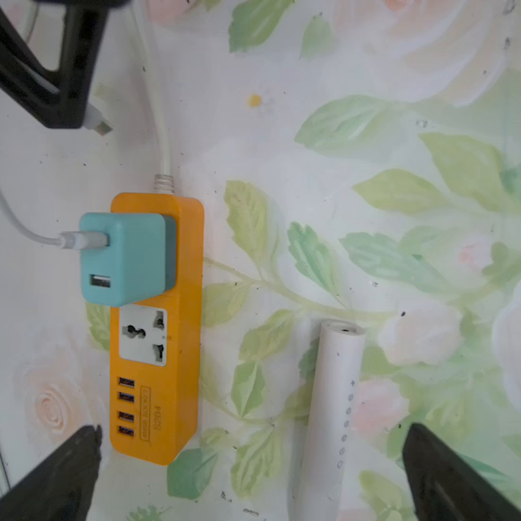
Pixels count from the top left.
- the teal adapter at <128, 271> est. width (meters): 0.047
- the power strip at <156, 326> distance from viewpoint (meters): 0.197
